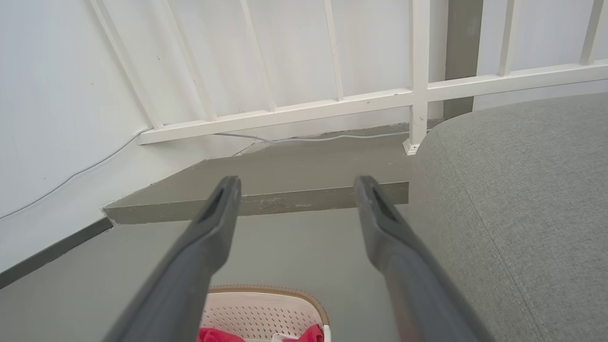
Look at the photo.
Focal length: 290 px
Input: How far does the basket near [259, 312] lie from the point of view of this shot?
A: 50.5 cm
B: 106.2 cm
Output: A
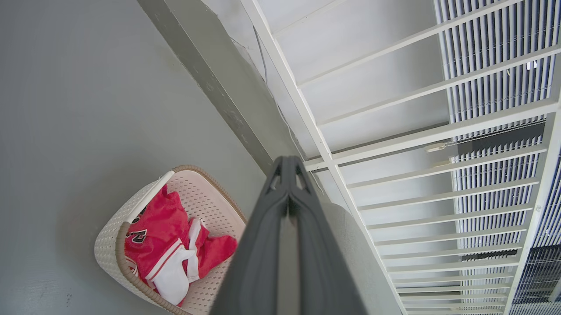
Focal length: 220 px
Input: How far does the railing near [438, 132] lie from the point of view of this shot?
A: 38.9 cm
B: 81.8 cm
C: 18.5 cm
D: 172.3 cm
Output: B
